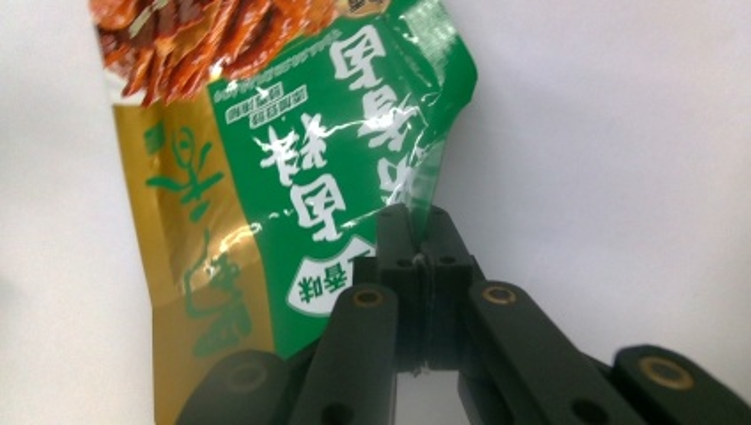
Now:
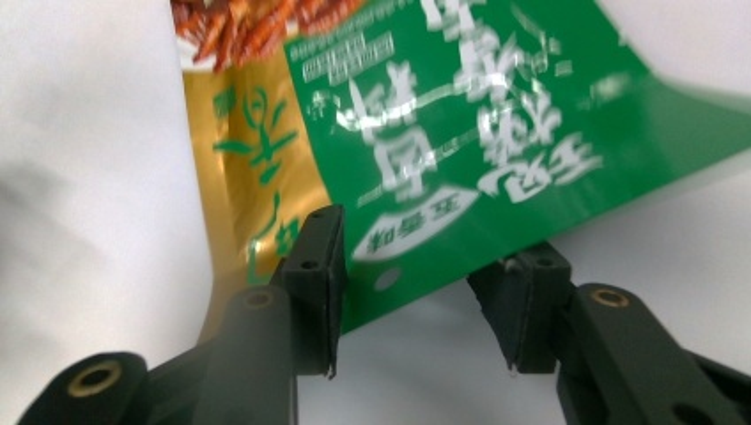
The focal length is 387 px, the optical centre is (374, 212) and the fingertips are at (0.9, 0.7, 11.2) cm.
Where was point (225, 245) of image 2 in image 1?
[163, 275]
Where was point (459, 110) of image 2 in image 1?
[362, 158]
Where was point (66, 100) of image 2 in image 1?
out of view
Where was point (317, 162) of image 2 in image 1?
[242, 202]
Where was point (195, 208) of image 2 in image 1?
[130, 239]
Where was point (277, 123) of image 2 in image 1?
[204, 163]
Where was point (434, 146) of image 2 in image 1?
[343, 191]
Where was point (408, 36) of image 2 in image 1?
[319, 84]
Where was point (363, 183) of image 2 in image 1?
[282, 219]
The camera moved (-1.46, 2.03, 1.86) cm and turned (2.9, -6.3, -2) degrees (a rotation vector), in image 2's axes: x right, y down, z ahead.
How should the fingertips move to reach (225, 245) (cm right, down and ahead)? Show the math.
Match in image 1: (163, 275)
Lens distortion: small
Corrected for the turn = (163, 275) rotated by (-2.9, 6.3, 2) degrees = (211, 285)
Disparity in y = 285 − 245 = 40 px
Pixels from centre = 285 − 212 = 73 px
Depth = (focal length × move down − pixels from centre × move ahead) ÷ disparity = (387 × 2.03 − 73 × 1.86) ÷ 40 = (785.61 − 135.78) ÷ 40 = 649.83 ÷ 40 = 16.2 cm
Right of the camera = (x − centre x) × depth ÷ focal length = (225 − 374) × 16.2 ÷ 387 = -6.2 cm
Down from the camera = (y − centre y) × depth ÷ focal length = (245 − 212) × 16.2 ÷ 387 = 1.4 cm
From the fingertips = (right, down, depth) − fingertips = (-6.2, 1.4, 16.2) − (0.9, 0.7, 11.2) = (-7.1, 0.7, 5.0) cm
Would the fingertips close on that exact spot? no
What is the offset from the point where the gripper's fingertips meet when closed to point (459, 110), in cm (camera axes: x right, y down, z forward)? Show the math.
Match in image 1: (362, 158)
Lens distortion: small
Corrected for the turn = (362, 158) rotated by (-2.9, 6.3, 2) degrees = (406, 178)
Disparity in y = 178 − 110 = 68 px
Pixels from centre = 178 − 212 = -34 px
Depth = (focal length × move down − pixels from centre × move ahead) ÷ disparity = (387 × 2.03 − (-34) × 1.86) ÷ 68 = (785.61 − (-63.24)) ÷ 68 = 848.85 ÷ 68 = 12.5 cm
Right of the camera = (x − centre x) × depth ÷ focal length = (459 − 374) × 12.5 ÷ 387 = 2.7 cm
Down from the camera = (y − centre y) × depth ÷ focal length = (110 − 212) × 12.5 ÷ 387 = -3.3 cm
From the fingertips = (right, down, depth) − fingertips = (2.7, -3.3, 12.5) − (0.9, 0.7, 11.2) = (1.8, -4.0, 1.3) cm
Would the fingertips close on that exact spot? no
